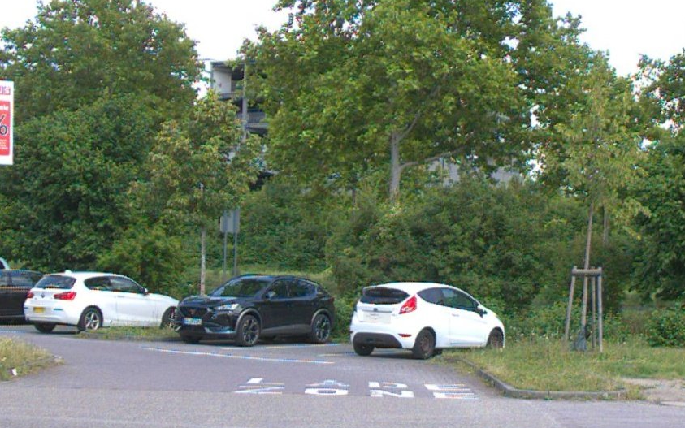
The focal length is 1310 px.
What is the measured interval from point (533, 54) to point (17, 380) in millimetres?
30853

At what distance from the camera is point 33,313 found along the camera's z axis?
102 ft

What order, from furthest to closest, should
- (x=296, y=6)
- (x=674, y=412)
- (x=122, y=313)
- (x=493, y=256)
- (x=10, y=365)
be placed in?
(x=296, y=6)
(x=493, y=256)
(x=122, y=313)
(x=10, y=365)
(x=674, y=412)

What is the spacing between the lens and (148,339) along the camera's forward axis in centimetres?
2924

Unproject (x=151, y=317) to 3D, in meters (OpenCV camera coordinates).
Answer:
(-4.74, 2.46, 32.76)

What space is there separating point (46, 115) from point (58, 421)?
42.0m

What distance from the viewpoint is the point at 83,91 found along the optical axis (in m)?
53.0

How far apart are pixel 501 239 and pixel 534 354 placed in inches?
517

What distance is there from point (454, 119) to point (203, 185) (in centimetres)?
1462

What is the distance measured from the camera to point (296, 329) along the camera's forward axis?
29.9 metres

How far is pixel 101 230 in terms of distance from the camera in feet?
142

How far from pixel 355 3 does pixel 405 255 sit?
12184 millimetres

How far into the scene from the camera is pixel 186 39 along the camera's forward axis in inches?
2248

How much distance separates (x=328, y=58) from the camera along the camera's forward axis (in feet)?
152

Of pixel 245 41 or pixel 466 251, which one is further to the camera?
pixel 245 41

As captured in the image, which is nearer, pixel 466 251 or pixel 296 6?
pixel 466 251

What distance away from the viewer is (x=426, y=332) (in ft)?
84.1

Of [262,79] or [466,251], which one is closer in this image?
[466,251]

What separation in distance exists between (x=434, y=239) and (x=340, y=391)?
768 inches

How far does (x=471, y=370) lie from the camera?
71.0 ft

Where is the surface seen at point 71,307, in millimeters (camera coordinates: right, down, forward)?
(-6327, 2085, 30813)

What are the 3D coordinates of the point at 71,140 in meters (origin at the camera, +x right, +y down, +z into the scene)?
(-8.76, -2.25, 42.90)

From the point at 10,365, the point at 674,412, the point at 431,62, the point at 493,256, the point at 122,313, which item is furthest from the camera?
the point at 431,62
